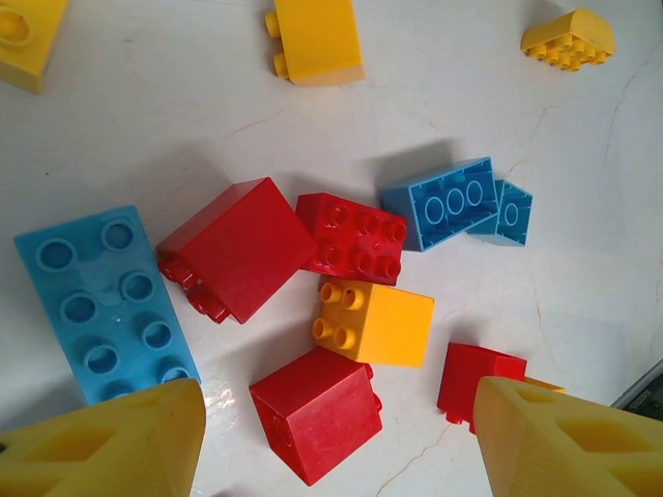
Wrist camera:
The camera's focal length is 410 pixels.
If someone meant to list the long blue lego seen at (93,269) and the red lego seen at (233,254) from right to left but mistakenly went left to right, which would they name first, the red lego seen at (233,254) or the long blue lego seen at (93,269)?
the long blue lego
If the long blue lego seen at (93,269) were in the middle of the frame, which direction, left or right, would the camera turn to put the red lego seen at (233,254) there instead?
right
